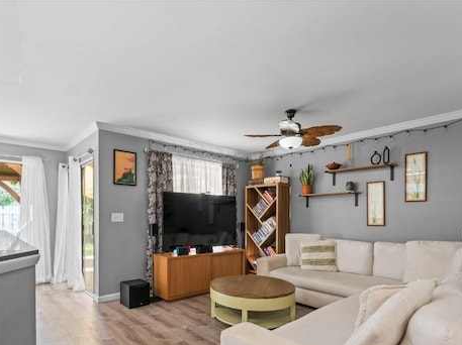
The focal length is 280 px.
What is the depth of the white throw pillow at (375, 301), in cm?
145.5
